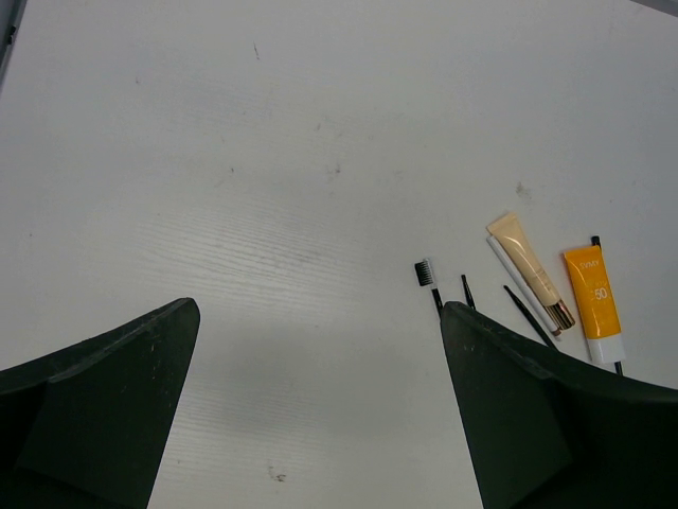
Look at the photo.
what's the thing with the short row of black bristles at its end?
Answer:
It's a small comb-like brush, like one for brows or lashes.
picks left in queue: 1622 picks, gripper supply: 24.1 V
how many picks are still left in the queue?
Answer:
There are 1622 picks left in the queue.
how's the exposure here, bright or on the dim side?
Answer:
on the dim side
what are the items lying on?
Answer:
They're on a pale, scuffed flat surface with a faint wood grain.
Let me know whether the orange tube at (x=596, y=296) exceeds 0.05 m in width. (yes/no)
Answer:
No
Length of the orange tube at (x=596, y=296), in metres?
Answer:
0.12
